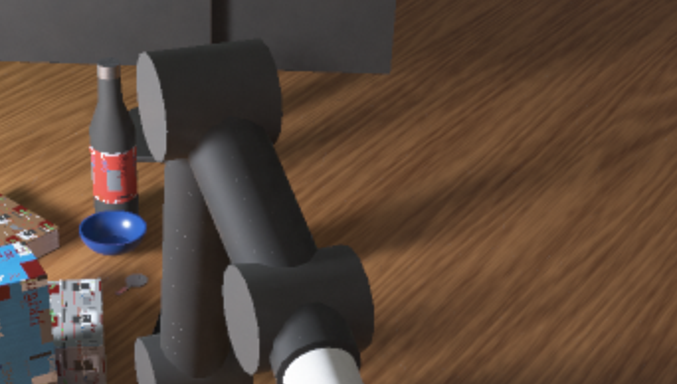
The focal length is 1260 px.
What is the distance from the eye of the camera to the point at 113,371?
1.45 m

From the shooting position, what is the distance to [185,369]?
1.22 metres

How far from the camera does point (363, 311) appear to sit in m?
1.01

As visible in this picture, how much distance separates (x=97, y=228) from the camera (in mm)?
1691

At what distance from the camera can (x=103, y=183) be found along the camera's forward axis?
5.527 ft

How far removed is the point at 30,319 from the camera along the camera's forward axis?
1267mm

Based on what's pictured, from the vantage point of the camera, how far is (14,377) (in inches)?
50.79

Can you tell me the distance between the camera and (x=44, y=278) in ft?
4.11

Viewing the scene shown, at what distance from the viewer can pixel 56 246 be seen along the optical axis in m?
1.67

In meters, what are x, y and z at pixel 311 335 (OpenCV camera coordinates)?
(-0.021, 0.110, 0.966)
